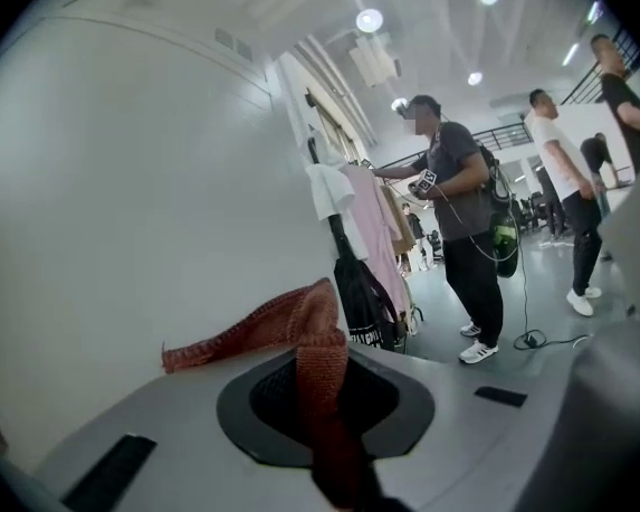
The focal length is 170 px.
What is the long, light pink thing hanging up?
A piece of clothing
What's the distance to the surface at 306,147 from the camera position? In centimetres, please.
Around 79.9 centimetres.
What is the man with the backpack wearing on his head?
A cap
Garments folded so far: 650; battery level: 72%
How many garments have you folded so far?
I have folded 650 garments so far.
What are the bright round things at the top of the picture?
Ceiling lights
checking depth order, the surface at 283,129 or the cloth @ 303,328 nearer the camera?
The cloth @ 303,328.
